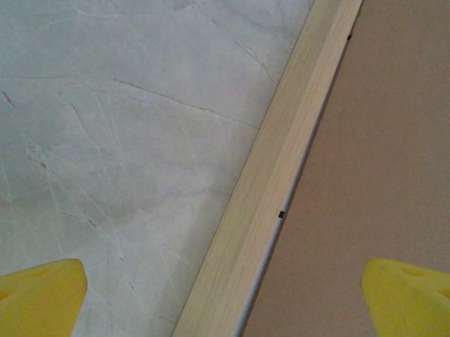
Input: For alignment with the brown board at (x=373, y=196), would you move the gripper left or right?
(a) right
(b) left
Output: (a)
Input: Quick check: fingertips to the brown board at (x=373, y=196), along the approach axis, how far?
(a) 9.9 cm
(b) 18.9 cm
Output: (a)
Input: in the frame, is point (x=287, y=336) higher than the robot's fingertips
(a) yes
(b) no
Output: (b)
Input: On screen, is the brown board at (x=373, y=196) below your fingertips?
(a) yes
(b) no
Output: (b)
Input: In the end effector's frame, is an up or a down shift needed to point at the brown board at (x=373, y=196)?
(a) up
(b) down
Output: (b)
